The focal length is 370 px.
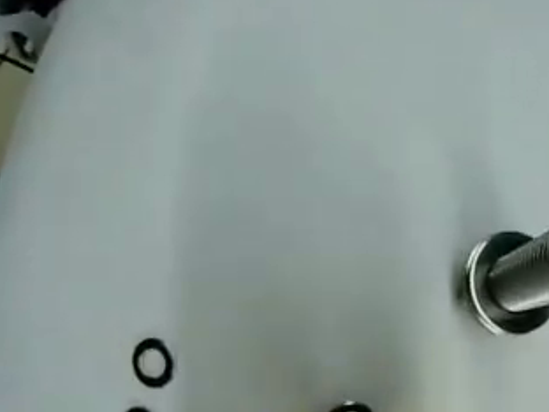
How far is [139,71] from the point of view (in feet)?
0.602

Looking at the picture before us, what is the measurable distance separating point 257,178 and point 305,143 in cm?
2.4

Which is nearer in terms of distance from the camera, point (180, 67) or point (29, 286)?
point (29, 286)

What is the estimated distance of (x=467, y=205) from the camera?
0.428ft

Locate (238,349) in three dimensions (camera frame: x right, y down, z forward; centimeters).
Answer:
(-1.4, 5.0, 12.6)

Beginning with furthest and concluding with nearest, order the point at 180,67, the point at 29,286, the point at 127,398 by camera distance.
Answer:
the point at 180,67 > the point at 29,286 > the point at 127,398

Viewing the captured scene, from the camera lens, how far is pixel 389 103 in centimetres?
15.2

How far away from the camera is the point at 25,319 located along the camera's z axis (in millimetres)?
146

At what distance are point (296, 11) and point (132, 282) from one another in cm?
15.4

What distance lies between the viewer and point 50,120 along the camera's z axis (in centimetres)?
18.6

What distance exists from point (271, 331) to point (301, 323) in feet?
0.036

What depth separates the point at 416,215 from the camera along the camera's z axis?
132mm

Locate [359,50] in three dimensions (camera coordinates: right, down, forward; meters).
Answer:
(0.038, -0.076, 0.165)

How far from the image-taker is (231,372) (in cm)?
12.3

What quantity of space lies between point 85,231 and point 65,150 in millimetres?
51

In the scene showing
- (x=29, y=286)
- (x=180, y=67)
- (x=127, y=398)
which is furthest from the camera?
(x=180, y=67)

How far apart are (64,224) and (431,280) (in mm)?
162

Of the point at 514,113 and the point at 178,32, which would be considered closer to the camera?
the point at 514,113

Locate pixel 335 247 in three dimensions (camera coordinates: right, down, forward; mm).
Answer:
(22, 15, 133)

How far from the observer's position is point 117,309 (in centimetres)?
13.9

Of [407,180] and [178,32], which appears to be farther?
[178,32]

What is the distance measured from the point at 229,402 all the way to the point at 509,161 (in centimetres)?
14.7

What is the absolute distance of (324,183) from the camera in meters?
0.142
